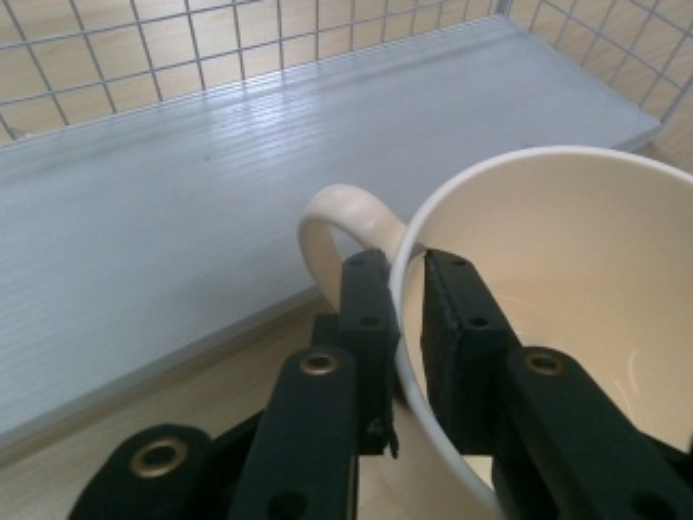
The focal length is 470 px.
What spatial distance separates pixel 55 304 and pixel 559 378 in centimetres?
19.2

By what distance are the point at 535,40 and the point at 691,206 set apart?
259 millimetres

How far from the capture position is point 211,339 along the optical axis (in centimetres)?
18.8

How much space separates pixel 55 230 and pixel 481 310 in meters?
0.20

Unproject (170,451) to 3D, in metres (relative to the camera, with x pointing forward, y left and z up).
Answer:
(0.060, 0.022, -0.024)

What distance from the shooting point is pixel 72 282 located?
19.6cm

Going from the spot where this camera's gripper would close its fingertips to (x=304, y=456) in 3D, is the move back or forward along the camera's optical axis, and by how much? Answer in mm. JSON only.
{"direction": "back", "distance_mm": 58}

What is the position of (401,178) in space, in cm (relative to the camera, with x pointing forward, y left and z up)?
(24.5, -2.9, 4.2)

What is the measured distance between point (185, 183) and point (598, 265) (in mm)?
188

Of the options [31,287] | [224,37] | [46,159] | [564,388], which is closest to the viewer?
[564,388]

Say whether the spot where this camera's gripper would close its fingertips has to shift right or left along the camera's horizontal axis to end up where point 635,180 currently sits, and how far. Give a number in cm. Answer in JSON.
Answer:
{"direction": "right", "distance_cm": 7.9}

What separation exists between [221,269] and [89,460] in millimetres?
85

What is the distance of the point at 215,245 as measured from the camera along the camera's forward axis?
8.33 inches

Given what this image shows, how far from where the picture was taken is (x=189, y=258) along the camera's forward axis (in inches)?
8.13

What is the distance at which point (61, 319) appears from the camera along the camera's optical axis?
7.31 inches

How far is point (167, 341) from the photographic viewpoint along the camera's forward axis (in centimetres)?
18.3

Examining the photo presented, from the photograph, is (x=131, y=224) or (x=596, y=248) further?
(x=131, y=224)

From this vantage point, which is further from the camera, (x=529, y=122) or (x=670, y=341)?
(x=529, y=122)

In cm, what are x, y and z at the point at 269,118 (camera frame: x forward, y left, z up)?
(26.9, 4.4, 8.1)

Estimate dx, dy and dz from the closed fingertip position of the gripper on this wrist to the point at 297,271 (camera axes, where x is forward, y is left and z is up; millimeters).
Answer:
(93, 33, 2)

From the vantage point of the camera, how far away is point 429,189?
0.24 metres

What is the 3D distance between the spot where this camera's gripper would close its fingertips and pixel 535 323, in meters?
0.10

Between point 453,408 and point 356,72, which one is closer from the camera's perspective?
point 453,408

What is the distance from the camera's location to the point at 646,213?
0.15 meters

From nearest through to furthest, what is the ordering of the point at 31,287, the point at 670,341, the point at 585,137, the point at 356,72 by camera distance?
the point at 670,341 → the point at 31,287 → the point at 585,137 → the point at 356,72

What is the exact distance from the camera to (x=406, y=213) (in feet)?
0.76

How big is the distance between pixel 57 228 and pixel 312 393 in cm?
19.5
